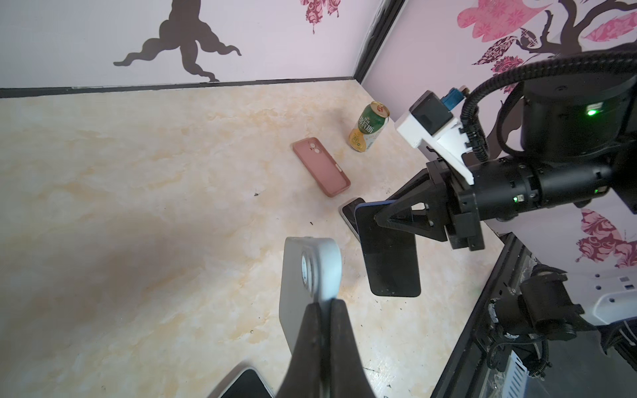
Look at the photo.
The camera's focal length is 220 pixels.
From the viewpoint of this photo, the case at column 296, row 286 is 12.1 cm away.
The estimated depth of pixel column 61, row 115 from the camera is 35.7 cm.
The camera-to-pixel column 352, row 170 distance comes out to 56.1 cm.
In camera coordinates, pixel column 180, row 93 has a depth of 47.7 cm.
